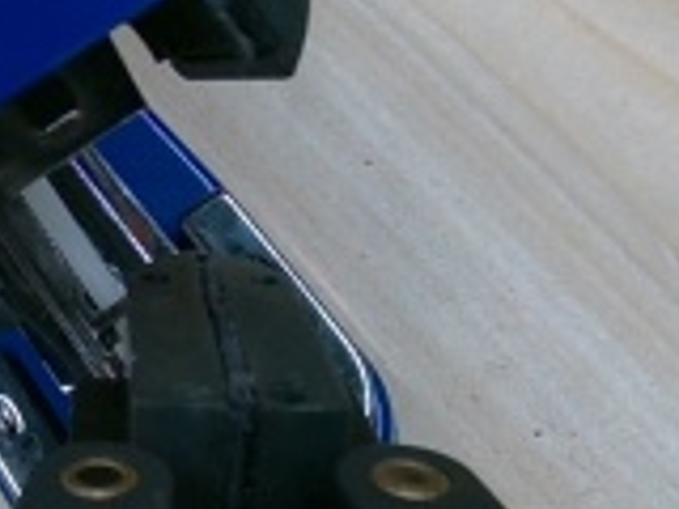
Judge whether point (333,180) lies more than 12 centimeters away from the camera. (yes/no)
yes

